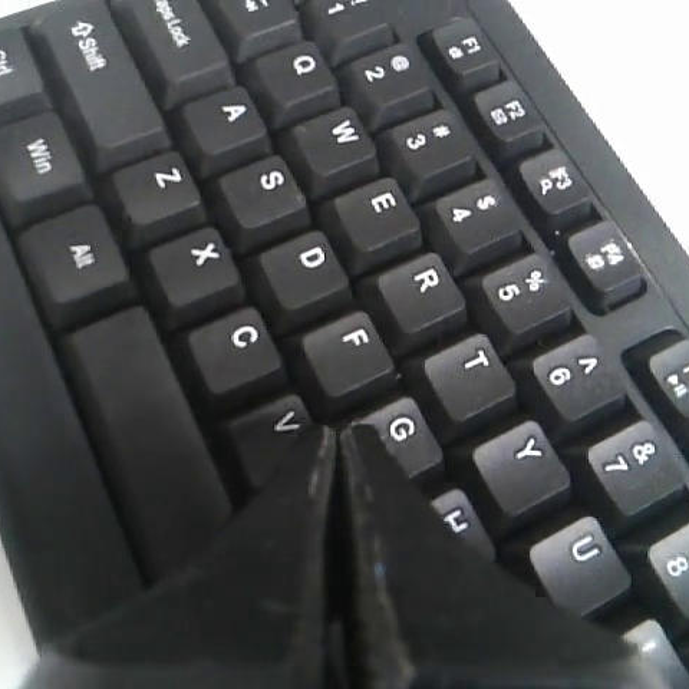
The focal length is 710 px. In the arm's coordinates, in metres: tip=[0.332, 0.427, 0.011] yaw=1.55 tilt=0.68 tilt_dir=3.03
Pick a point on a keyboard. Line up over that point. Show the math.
Keyboard: at (218, 228)
Spot straight below the gripper: (333, 514)
Offset right in the picture ≈ -0.024 m
Offset up in the picture ≈ 0.056 m
Picture right, in the arm's axes = (cos(yaw), sin(yaw)) = (cos(1.55), sin(1.55)) = (0.021, 1.000)
Picture up, in the arm's axes = (-sin(yaw), cos(yaw)) = (-1.000, 0.021)
Move = offset right × picture right + offset up × picture up = -0.024 × (0.021, 1.000) + 0.056 × (-1.000, 0.021) = (-0.057, -0.023) m
New position = tip + move = (0.332, 0.427) + (-0.057, -0.023) = (0.275, 0.404) m
Distance to move = √((-0.057)² + (-0.023)²) = 0.061 m
Lined up before the move (within 0.02 m)? 0.061 ≥ 0.02, so no
